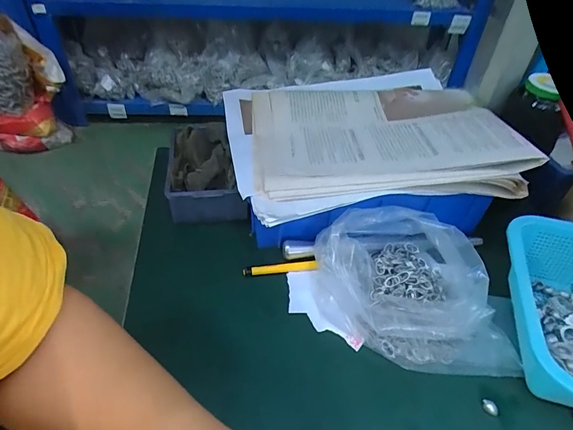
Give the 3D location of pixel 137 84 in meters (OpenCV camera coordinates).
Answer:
(-0.970, -0.848, 2.525)

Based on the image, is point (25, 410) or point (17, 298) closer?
point (17, 298)

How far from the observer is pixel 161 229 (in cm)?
44.4

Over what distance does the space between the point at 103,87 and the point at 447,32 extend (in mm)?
2110

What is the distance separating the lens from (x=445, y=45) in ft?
5.390

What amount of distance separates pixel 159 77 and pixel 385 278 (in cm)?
222.1

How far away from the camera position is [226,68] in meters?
1.960

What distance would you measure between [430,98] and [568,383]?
0.339m

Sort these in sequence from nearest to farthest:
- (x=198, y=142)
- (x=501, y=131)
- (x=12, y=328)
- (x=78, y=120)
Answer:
(x=12, y=328), (x=501, y=131), (x=198, y=142), (x=78, y=120)

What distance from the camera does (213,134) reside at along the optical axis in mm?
527

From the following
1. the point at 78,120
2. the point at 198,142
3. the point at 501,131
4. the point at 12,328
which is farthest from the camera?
the point at 78,120

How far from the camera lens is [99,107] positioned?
2.544 metres

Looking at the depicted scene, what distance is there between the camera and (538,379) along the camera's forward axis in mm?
333

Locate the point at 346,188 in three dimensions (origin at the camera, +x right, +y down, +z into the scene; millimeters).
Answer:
(56, -25, 366)

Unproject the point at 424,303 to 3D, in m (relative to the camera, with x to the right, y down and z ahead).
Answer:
(0.131, 0.084, 0.367)

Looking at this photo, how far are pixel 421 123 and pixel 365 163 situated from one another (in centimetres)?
10.7

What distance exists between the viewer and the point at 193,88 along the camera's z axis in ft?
6.897

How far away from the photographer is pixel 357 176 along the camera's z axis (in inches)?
14.60

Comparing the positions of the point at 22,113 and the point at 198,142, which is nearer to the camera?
the point at 198,142

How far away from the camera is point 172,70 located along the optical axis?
7.087ft

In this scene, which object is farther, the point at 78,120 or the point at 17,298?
the point at 78,120

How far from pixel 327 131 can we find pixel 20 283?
0.315 metres

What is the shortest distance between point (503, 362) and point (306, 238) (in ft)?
0.727
